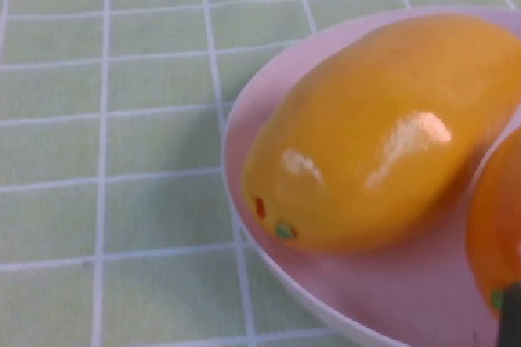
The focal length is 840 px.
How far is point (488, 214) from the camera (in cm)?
23.5
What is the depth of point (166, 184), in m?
0.312
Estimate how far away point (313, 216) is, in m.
0.247
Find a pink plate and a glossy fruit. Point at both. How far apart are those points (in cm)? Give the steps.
Pink plate: pixel (419, 314), depth ≈ 26.2 cm
Glossy fruit: pixel (382, 134), depth ≈ 24.8 cm
Difference across the image ≈ 5.7 cm
Depth difference = 26.2 − 24.8 = 1.4 cm
Distance = √(difference across the image² + depth difference²) = √(5.7² + 1.4²) = 5.9 cm
